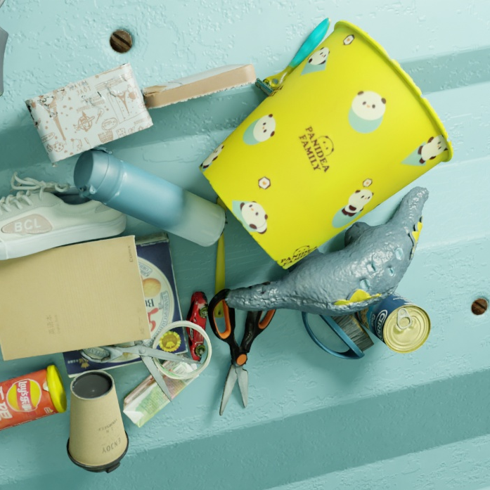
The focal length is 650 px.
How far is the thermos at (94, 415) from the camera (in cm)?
94.4
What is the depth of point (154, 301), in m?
0.917
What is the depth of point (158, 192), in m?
0.824
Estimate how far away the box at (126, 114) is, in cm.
80.4
